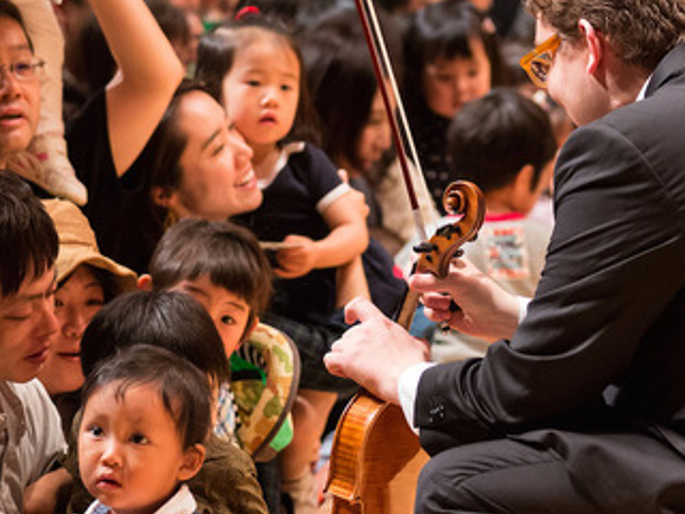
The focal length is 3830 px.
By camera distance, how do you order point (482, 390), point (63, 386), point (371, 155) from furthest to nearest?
1. point (371, 155)
2. point (63, 386)
3. point (482, 390)

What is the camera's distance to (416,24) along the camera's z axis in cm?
1047

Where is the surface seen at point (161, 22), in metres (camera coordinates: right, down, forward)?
(-0.42, -0.54, 8.92)

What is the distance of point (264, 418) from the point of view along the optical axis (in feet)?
24.2

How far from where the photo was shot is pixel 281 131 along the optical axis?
334 inches

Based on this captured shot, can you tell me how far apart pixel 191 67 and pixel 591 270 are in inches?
154

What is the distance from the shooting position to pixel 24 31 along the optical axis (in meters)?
7.50

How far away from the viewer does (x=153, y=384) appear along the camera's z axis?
18.0ft

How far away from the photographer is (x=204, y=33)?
9.42 metres

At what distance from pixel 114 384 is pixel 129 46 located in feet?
6.57

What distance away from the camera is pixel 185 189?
7890 millimetres

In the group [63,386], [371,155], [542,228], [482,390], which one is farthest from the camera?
[371,155]

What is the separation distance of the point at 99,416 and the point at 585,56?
3.09 ft

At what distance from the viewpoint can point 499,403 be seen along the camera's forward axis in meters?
5.53

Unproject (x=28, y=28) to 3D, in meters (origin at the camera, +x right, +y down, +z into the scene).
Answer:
(-0.63, -0.46, 7.74)

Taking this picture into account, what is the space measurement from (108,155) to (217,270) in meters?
0.96

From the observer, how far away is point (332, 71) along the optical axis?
980cm

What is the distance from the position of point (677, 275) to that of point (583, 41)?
1.83 feet

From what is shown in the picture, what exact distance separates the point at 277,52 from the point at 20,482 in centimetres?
250

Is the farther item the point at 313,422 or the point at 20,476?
the point at 313,422

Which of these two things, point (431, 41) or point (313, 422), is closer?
point (313, 422)

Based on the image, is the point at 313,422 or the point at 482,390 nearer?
the point at 482,390

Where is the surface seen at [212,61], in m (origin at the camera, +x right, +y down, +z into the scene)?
(-0.29, -0.44, 8.60)
